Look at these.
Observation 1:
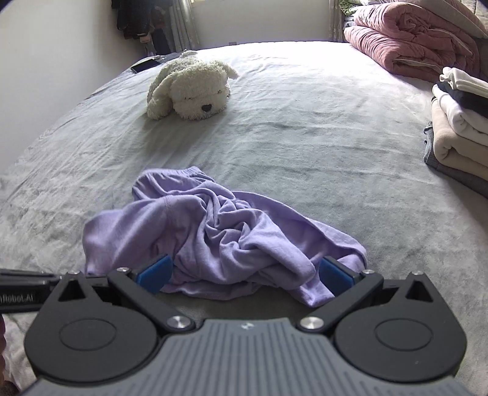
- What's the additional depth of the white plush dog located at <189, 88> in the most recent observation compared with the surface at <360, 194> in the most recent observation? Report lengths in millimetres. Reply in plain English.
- The range offset of the white plush dog located at <189, 88> in the most recent observation beyond the surface at <360, 194> in the most recent observation is 149 mm.
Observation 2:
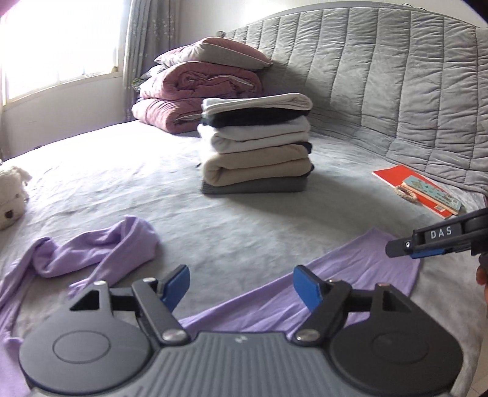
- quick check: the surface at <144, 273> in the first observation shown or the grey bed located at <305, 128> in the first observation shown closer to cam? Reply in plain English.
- The nearer to the camera, of the surface at <144, 273> in the first observation shown and the grey bed located at <305, 128> in the first observation shown, is the surface at <144, 273> in the first observation shown.
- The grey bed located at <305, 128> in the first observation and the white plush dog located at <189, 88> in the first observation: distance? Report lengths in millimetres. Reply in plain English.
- As the crow flies, the grey bed located at <305, 128> in the first observation to the white plush dog located at <189, 88> in the first observation is 237 mm.
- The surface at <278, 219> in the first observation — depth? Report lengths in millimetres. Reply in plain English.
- Along the camera's viewing axis, the surface at <278, 219> in the first observation is 228 mm out.
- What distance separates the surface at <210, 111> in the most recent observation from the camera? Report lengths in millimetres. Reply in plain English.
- Seen from the camera, the surface at <210, 111> in the most recent observation lies at a depth of 327 mm.
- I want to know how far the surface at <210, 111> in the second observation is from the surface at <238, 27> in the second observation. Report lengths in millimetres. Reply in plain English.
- From the surface at <210, 111> in the second observation to the surface at <238, 27> in the second observation it is 1437 mm.
